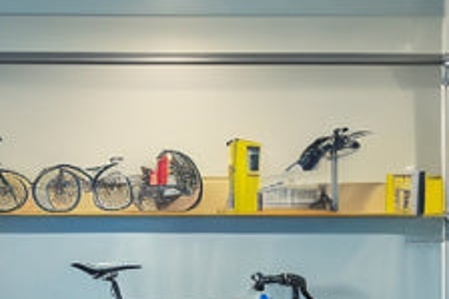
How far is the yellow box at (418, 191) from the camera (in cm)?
548.0
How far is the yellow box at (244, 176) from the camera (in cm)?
548.4
